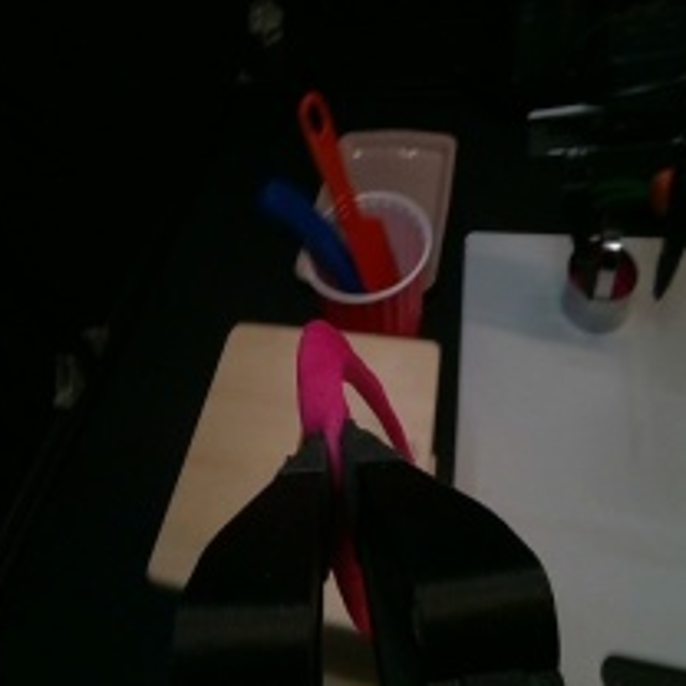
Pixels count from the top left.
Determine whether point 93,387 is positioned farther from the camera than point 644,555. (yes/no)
Yes
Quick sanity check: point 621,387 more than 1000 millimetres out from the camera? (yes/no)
No
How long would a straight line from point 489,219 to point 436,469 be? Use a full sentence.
In the real scene, point 489,219 and point 436,469 are separated by 240 millimetres, point to point.
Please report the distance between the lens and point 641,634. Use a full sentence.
The camera is separated from point 641,634 by 330 millimetres.
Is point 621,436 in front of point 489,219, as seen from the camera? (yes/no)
Yes
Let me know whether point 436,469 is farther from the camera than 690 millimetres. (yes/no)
No
